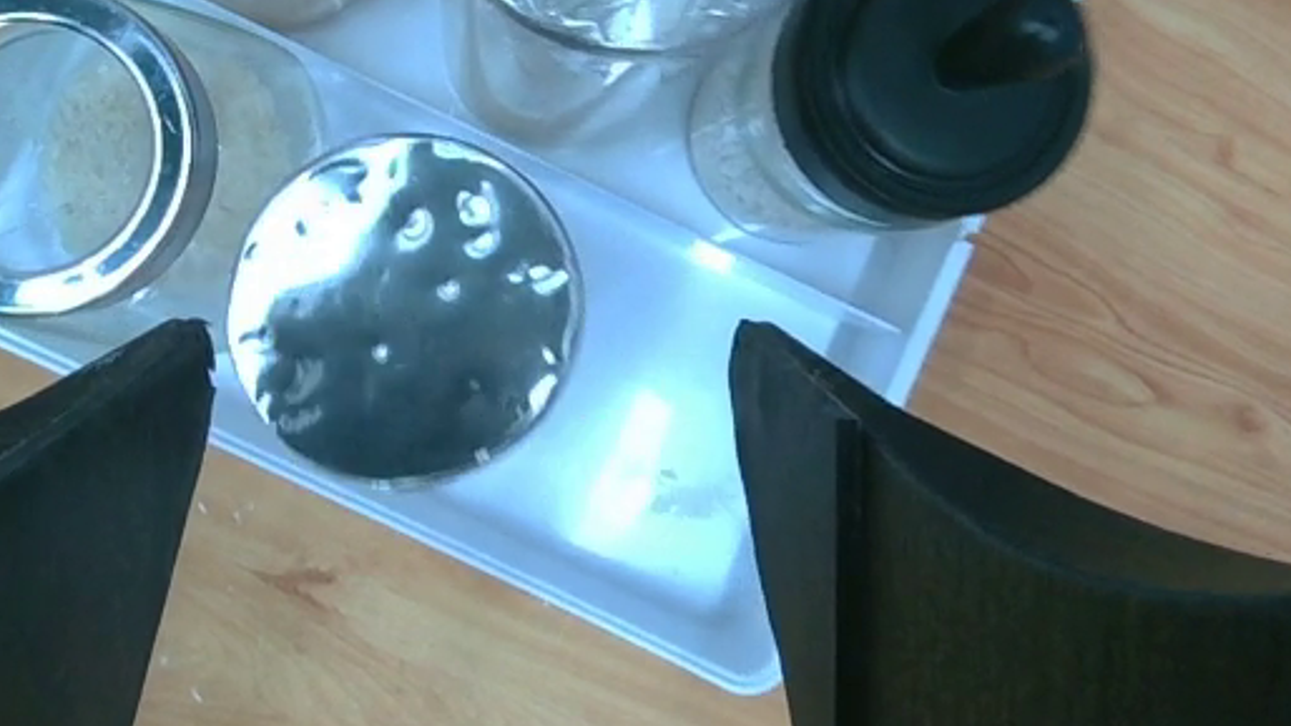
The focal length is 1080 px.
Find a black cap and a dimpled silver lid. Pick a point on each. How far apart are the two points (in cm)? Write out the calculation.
Black cap: pixel (930, 64), depth ≈ 21.8 cm
Dimpled silver lid: pixel (405, 287), depth ≈ 17.1 cm
Gap in the image plane ≈ 11.0 cm
Depth gap = 21.8 - 17.1 = 4.7 cm
Distance = sqrt(gap in the image plane^2 + depth gap^2) = sqrt(11.0^2 + 4.7^2) = 12.0 cm
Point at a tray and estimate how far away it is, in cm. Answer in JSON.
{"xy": [596, 516], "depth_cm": 31.9}
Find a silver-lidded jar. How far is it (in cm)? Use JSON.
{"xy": [86, 131], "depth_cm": 21.9}
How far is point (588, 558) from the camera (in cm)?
31.8
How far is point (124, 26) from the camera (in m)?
0.217
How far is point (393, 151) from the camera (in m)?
0.172
